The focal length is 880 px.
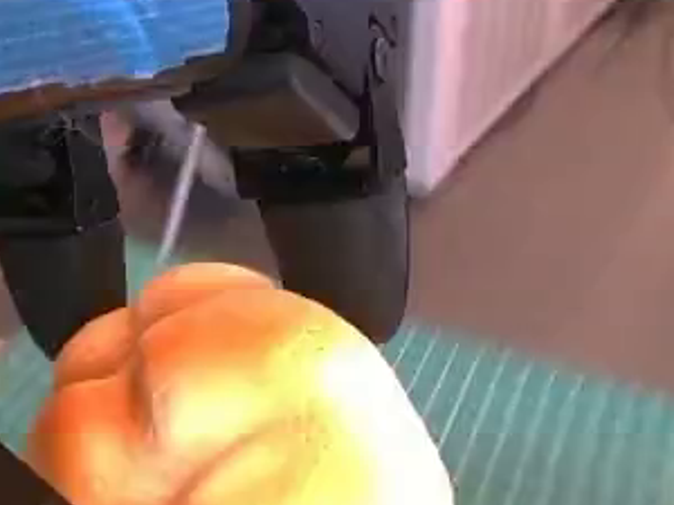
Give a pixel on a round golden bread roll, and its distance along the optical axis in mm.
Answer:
[246,499], 104 mm

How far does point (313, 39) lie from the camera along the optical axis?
4.70 inches

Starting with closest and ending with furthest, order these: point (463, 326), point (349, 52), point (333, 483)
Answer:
point (333, 483) < point (349, 52) < point (463, 326)

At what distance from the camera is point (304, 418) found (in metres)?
0.11

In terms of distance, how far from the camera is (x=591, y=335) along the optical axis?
1431 mm

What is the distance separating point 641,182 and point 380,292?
1.75 m

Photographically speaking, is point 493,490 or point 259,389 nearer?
point 259,389

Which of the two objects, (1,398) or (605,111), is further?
(605,111)

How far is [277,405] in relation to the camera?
0.11m

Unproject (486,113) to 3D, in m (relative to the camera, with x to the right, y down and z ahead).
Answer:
(0.302, -0.287, 1.858)

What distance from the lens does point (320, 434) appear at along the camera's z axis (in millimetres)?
109

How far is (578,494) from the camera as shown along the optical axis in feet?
1.06

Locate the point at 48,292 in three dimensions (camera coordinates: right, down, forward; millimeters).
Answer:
(-53, 7, 157)

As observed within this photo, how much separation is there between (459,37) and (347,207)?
60.52 inches

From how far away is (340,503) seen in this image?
0.351 feet

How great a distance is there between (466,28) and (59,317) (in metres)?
1.56

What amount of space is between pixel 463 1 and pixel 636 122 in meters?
0.63

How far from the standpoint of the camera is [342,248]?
149mm
